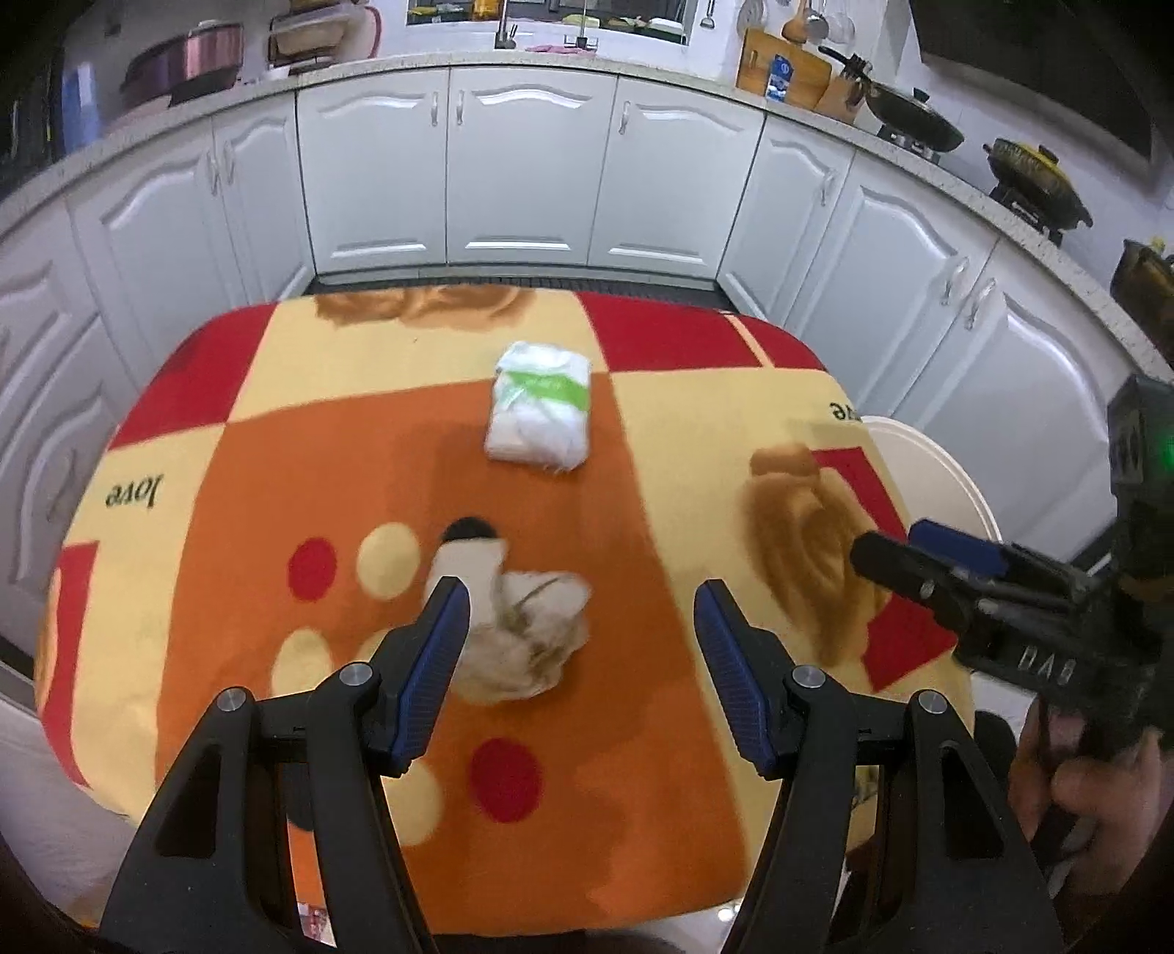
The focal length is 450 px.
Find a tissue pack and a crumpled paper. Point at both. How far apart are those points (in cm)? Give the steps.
Tissue pack: pixel (540, 415), depth ≈ 22.4 cm
Crumpled paper: pixel (525, 639), depth ≈ 14.9 cm
Gap in the image plane ≈ 8.7 cm
Depth gap = 22.4 - 14.9 = 7.5 cm
Total distance = √(gap in the image plane² + depth gap²) = √(8.7² + 7.5²) = 11.5 cm
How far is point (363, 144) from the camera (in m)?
0.905
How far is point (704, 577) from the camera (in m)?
0.206
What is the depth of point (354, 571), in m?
0.182
